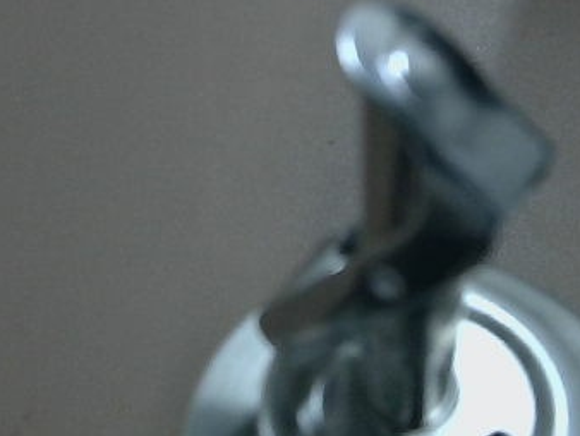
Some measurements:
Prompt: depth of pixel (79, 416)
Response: 25.5 cm

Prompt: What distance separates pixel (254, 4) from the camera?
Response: 32.6 cm

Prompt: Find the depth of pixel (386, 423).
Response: 18.0 cm

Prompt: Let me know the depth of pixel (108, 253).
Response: 27.9 cm

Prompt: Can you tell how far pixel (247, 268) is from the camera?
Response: 27.5 cm

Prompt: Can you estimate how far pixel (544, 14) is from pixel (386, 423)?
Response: 20.8 cm

